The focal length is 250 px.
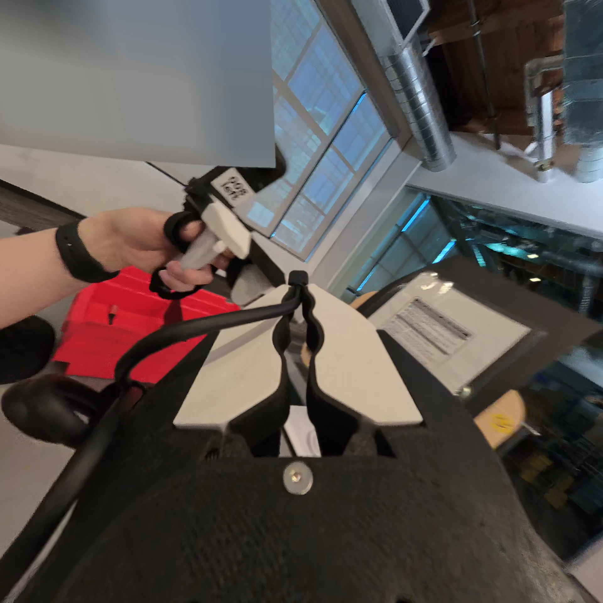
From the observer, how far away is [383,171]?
3.526 m

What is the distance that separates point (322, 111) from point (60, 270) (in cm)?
337.2

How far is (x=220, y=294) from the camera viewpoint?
2.842 meters

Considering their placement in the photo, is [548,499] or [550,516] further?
[548,499]

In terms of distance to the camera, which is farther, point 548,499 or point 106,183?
point 548,499

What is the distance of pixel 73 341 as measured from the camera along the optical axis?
1.050ft

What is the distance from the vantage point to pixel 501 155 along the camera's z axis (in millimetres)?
2688

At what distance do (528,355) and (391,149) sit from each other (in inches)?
150.13

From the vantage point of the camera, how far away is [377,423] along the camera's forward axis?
2.52 inches

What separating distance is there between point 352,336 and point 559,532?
14.179 feet

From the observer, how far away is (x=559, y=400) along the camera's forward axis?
4.193m

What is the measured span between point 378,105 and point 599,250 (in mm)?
2834

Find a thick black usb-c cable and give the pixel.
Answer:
[209,323]

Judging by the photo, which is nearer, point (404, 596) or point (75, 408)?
point (404, 596)

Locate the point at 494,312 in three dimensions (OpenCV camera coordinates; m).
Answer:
(0.324, 0.018, 0.425)

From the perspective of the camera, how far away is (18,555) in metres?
0.044

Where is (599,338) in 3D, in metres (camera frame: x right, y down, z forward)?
(5.153, 0.632, 4.372)

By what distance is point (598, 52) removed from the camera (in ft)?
4.461
